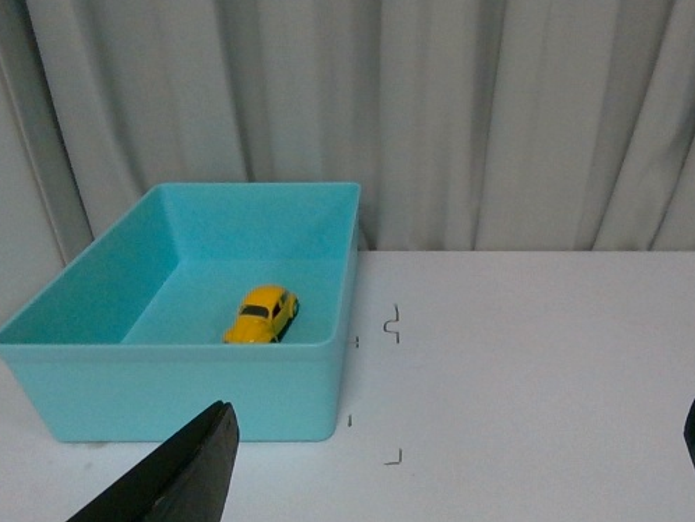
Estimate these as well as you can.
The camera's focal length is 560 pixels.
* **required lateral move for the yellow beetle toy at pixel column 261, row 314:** left
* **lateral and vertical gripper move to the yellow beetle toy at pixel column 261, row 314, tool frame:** left by 133 mm and down by 197 mm
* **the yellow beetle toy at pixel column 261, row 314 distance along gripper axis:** 337 mm
